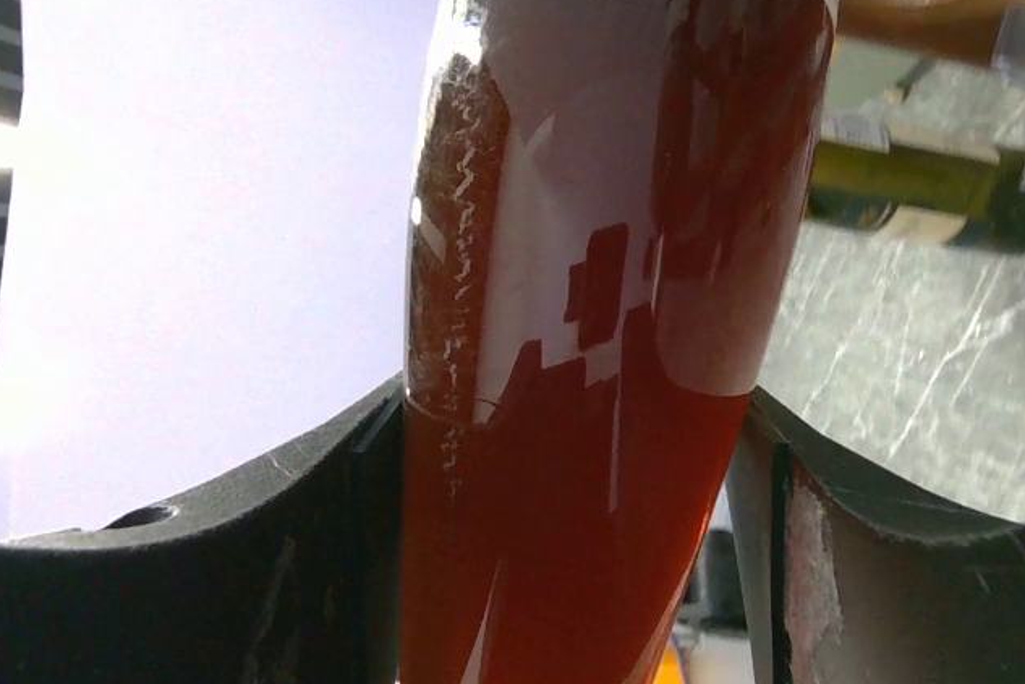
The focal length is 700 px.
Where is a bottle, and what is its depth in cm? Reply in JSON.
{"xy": [630, 55], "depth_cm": 9.7}
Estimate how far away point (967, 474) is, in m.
0.503
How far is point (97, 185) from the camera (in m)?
0.747
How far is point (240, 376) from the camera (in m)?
0.818
